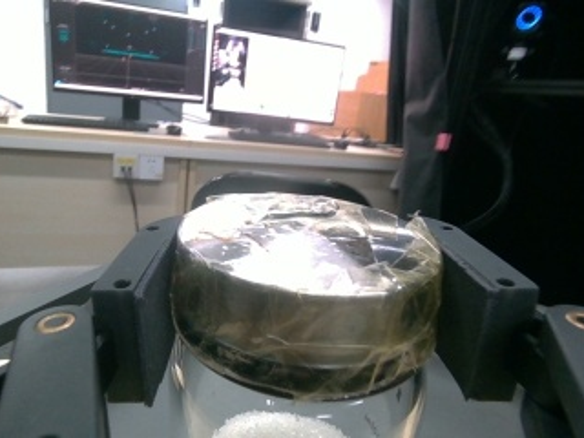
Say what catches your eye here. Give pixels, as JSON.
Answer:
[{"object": "clear glass jar", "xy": [380, 411]}]

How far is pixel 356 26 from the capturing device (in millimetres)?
2425

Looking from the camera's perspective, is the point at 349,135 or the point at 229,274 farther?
the point at 349,135

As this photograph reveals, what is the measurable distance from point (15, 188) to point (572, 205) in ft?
6.03

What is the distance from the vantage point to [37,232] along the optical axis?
1.34 metres

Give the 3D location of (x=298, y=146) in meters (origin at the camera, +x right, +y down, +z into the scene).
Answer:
(0.023, -0.302, 1.677)

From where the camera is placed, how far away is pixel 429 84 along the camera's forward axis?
141.4 centimetres

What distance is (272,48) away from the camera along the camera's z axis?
1.73 metres

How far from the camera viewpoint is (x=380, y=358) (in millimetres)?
70

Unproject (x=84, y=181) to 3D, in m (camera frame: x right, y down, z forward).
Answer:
(-0.737, -0.133, 1.351)

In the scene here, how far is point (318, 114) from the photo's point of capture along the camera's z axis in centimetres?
188.0

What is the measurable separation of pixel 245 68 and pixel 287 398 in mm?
1797

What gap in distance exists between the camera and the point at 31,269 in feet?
4.75

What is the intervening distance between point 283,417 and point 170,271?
0.04 meters

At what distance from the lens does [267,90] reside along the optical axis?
1.77 metres

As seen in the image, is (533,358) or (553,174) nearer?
(533,358)

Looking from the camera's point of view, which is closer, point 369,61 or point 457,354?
point 457,354
